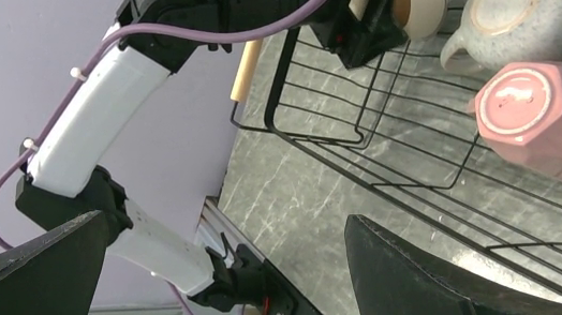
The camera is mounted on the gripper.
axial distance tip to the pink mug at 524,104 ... 14 centimeters
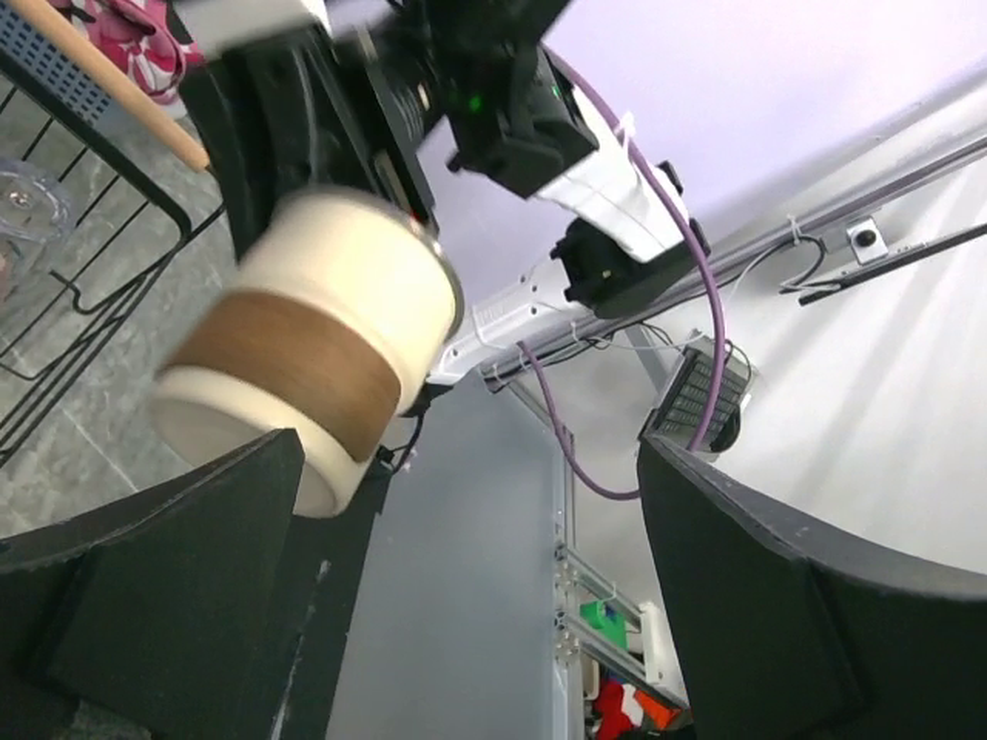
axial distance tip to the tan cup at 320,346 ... 3 centimeters
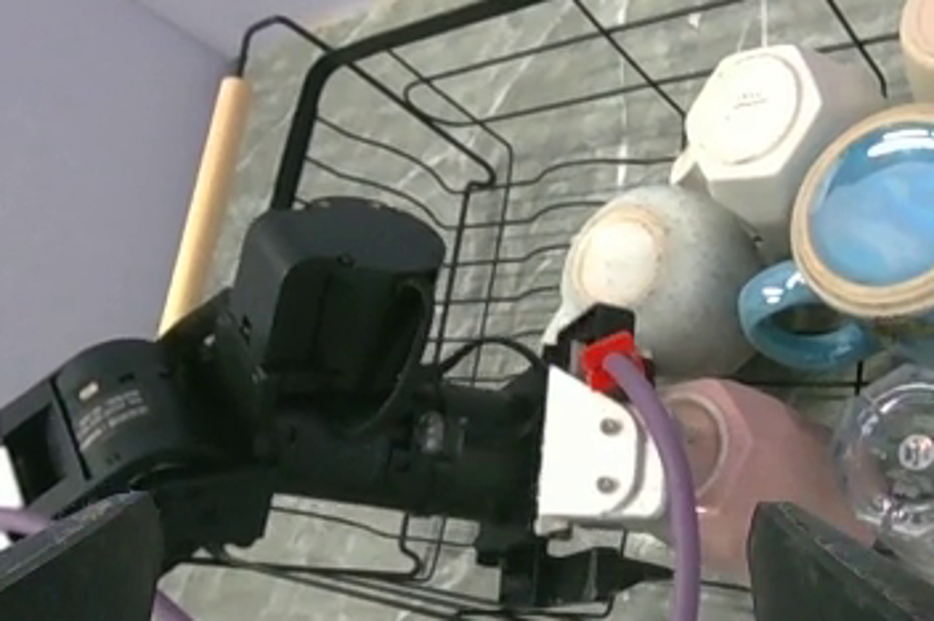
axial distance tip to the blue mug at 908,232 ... 20 centimeters
